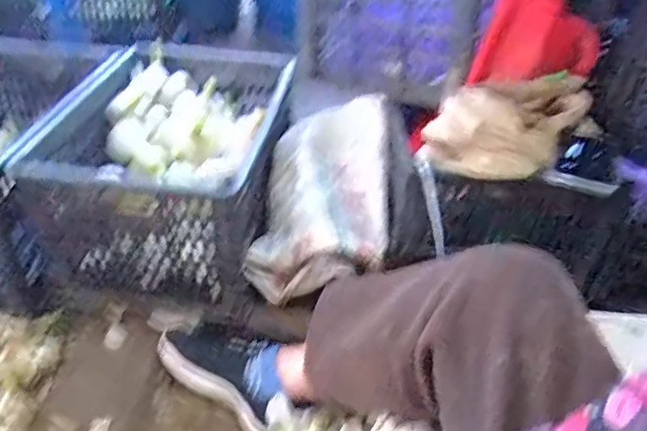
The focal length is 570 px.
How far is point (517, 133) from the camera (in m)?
0.738
